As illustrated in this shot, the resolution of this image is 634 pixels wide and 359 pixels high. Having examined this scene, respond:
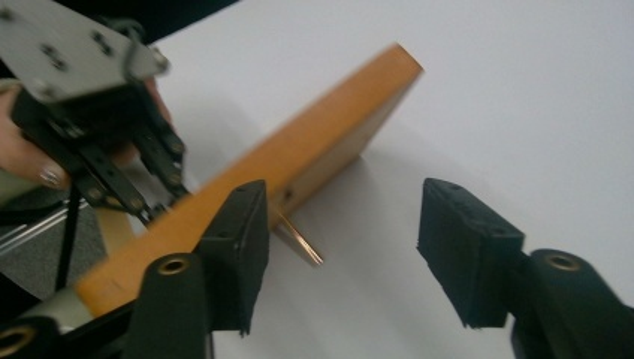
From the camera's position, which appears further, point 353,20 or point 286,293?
point 353,20

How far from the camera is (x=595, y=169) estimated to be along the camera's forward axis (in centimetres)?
22.8

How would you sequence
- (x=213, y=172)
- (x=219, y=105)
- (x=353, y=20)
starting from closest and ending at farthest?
(x=213, y=172) < (x=219, y=105) < (x=353, y=20)

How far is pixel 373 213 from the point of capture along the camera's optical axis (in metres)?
0.237

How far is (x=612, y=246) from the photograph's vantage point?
19.8 centimetres

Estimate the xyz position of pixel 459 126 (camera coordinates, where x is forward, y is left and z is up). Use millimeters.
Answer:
(268, -118, 44)

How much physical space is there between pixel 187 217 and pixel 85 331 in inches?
2.12

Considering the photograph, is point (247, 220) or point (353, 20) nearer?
point (247, 220)

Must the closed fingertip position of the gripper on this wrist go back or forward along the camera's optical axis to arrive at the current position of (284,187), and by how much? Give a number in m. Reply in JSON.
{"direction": "forward", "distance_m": 0.034}

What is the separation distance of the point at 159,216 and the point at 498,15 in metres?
0.379

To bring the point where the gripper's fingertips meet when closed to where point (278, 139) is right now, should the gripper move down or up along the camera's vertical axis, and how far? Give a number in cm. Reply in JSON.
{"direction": "up", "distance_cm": 2.4}

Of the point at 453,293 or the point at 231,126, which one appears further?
the point at 231,126

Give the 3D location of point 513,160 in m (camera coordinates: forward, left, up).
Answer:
(0.242, -0.148, 0.014)

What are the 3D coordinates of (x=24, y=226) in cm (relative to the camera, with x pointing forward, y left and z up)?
(121.1, 109.5, -17.8)

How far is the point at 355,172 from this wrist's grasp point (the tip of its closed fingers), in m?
0.148

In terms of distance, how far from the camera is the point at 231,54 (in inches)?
14.82

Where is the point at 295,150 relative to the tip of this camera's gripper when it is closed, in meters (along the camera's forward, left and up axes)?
(0.033, 0.018, 0.019)

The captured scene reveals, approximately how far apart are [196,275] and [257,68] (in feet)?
1.073

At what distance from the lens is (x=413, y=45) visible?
0.336 m

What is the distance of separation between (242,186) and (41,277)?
1.387 meters

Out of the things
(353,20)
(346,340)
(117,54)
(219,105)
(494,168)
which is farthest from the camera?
(353,20)

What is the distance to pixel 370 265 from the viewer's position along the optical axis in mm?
215

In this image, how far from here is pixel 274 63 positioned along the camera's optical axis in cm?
35.5

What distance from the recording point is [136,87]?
0.677ft

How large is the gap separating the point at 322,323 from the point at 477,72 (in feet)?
0.848

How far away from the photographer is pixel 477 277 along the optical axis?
71 mm
